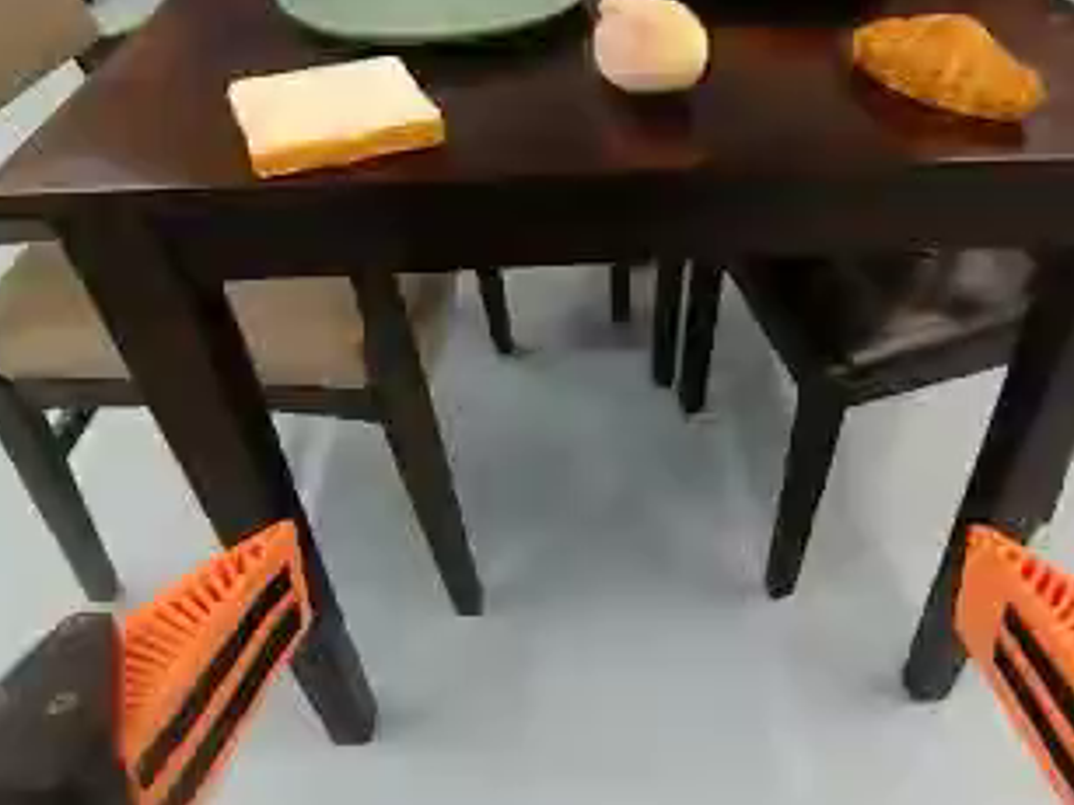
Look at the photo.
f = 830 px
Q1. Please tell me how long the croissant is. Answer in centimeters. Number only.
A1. 13.4

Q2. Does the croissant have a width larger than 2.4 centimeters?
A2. yes

